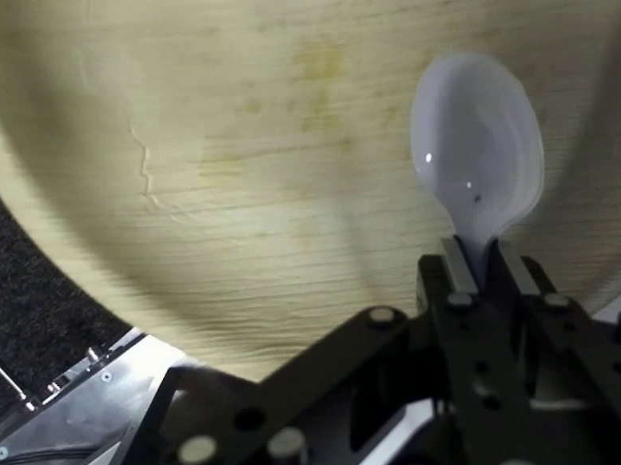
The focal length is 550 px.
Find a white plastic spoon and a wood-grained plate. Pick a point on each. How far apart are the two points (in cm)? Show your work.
White plastic spoon: pixel (478, 146), depth ≈ 16.6 cm
Wood-grained plate: pixel (185, 122), depth ≈ 17.8 cm
Difference across the image ≈ 9.3 cm
Depth difference = 17.8 − 16.6 = 1.2 cm
Straight-line distance = √(difference across the image² + depth difference²) = √(9.3² + 1.2²) = 9.4 cm
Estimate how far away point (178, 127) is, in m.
0.177
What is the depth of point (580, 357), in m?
0.099
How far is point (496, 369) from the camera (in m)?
0.094
